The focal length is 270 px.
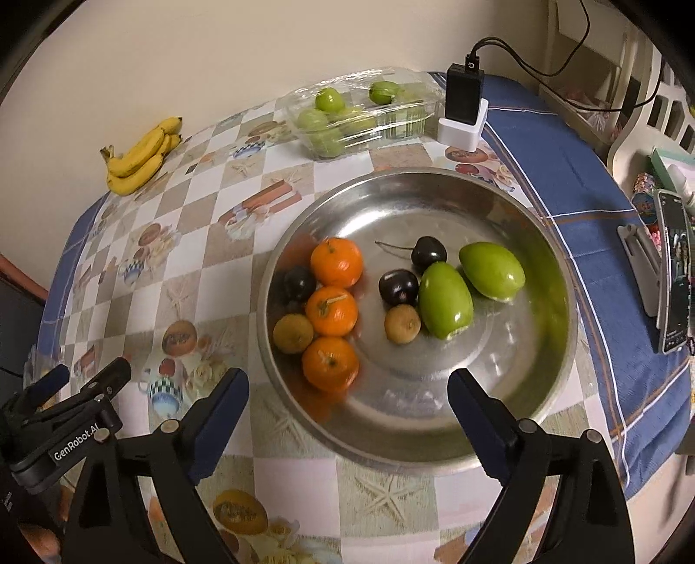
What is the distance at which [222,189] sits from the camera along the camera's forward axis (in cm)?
30.8

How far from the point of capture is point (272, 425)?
18.4cm

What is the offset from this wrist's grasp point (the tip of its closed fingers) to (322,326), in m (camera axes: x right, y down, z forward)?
(-0.017, -0.017, 0.050)

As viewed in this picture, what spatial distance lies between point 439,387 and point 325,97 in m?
0.363

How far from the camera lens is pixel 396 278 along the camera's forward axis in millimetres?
186

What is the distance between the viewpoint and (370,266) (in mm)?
220

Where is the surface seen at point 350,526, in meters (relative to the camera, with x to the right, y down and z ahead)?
(0.003, 0.160, 0.137)

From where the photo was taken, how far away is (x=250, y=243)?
259 mm

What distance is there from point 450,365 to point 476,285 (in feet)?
0.200

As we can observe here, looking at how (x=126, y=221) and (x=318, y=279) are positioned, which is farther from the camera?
(x=126, y=221)

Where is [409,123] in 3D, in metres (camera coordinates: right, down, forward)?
(0.073, -0.202, 0.253)

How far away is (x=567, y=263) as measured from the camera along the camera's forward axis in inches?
7.23

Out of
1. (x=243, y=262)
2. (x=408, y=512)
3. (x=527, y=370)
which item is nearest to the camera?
(x=408, y=512)

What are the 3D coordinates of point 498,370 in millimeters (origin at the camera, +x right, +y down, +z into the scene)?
(111, 53, 167)

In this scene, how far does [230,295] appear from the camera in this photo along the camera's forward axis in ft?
0.784

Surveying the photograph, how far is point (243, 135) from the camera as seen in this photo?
0.360 metres

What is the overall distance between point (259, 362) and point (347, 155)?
0.246 m

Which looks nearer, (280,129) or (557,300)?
(557,300)

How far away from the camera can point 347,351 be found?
172mm

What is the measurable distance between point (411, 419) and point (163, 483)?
15.9 cm

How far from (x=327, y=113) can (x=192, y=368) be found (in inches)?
13.29

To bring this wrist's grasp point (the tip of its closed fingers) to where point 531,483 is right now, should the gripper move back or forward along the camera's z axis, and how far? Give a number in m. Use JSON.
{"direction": "back", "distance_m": 0.087}

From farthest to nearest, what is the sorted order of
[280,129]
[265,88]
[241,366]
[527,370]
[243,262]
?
[265,88] → [280,129] → [243,262] → [241,366] → [527,370]

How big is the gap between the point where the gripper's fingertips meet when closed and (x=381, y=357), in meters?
0.066

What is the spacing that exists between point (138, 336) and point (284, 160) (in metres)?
0.286

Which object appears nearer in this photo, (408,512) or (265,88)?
(408,512)

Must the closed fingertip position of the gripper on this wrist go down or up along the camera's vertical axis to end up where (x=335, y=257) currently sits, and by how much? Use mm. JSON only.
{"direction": "up", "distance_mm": 66}
